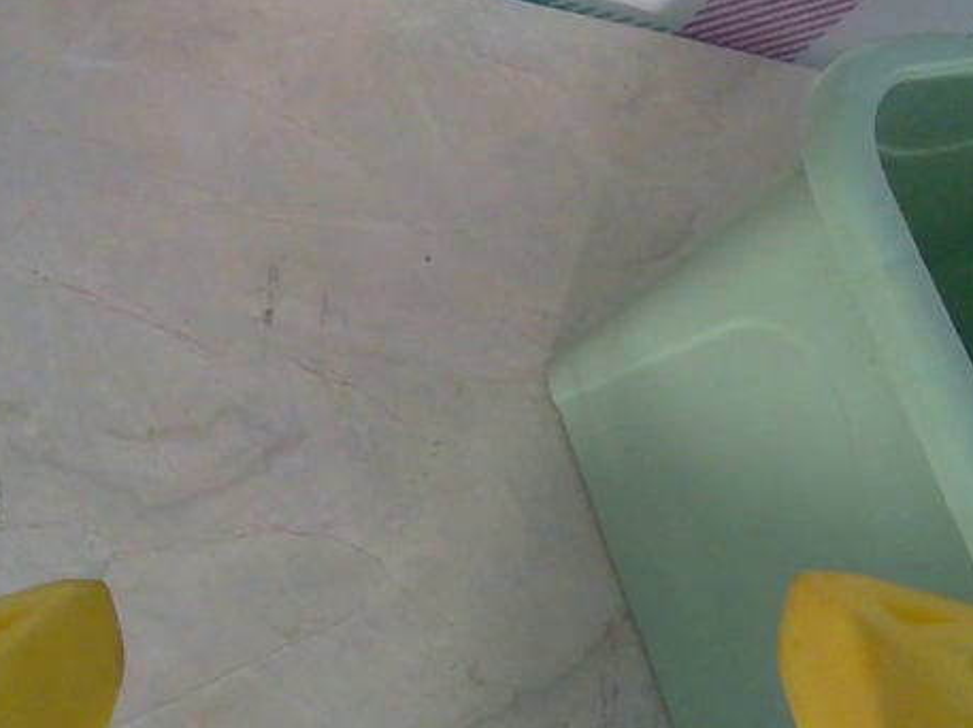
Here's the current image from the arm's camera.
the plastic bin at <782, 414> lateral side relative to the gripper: right
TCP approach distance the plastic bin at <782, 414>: 5 in
